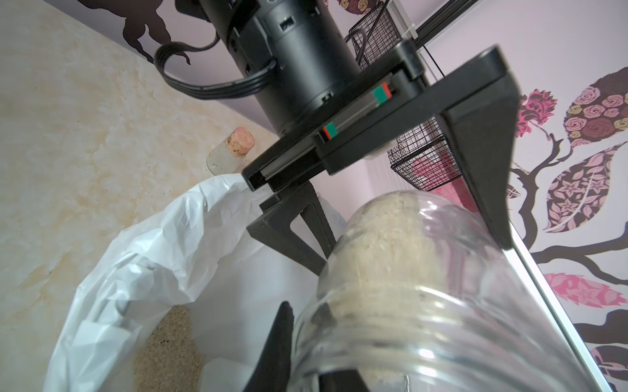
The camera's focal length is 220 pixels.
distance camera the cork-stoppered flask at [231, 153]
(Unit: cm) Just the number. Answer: 45.7
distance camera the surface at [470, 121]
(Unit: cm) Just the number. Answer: 7.6
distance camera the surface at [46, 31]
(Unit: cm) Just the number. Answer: 37.1
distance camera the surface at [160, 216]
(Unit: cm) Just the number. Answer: 12.1
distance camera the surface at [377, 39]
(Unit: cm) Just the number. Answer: 53.9
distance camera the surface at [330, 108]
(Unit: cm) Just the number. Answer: 9.2
